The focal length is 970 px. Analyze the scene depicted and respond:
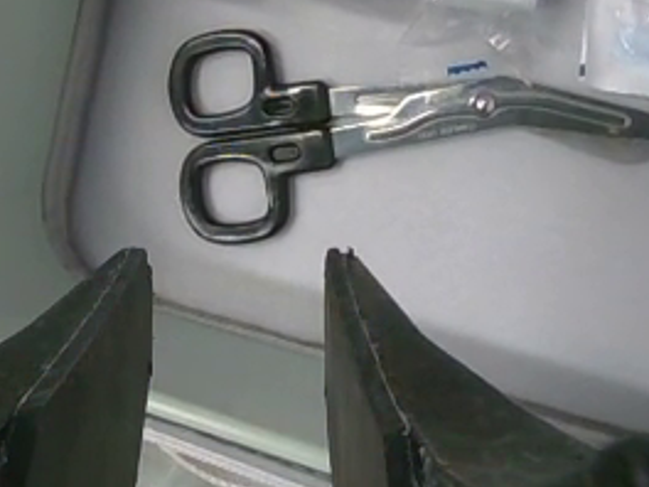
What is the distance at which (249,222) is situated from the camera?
282 mm

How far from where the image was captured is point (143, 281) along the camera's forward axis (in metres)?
0.14

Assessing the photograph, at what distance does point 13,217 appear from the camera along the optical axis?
27.1 centimetres

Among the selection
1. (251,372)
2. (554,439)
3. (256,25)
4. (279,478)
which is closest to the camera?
(554,439)

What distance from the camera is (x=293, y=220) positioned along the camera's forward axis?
28.1cm

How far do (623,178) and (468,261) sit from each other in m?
0.05

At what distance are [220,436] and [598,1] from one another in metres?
0.15

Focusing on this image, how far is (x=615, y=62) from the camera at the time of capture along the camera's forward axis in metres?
0.25

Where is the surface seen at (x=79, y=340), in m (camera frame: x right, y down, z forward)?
(-0.026, 0.010, 0.104)

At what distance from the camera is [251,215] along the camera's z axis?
11.19 inches

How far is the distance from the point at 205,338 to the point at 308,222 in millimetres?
44

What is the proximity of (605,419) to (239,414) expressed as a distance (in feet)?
0.35

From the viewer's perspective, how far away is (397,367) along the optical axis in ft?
0.32

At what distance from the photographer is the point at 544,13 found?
0.26 meters

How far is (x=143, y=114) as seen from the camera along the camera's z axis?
0.29 m

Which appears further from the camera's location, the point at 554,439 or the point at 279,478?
the point at 279,478

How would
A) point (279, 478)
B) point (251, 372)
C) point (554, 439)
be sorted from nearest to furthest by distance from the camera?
1. point (554, 439)
2. point (279, 478)
3. point (251, 372)

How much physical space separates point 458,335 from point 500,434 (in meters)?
0.19

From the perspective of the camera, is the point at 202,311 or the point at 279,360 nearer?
the point at 279,360

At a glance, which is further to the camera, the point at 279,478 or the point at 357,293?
the point at 279,478

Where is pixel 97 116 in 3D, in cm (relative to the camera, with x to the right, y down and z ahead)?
(-7.0, -3.9, 29.2)

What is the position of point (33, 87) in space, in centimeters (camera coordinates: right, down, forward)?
(-8.3, -4.4, 26.8)
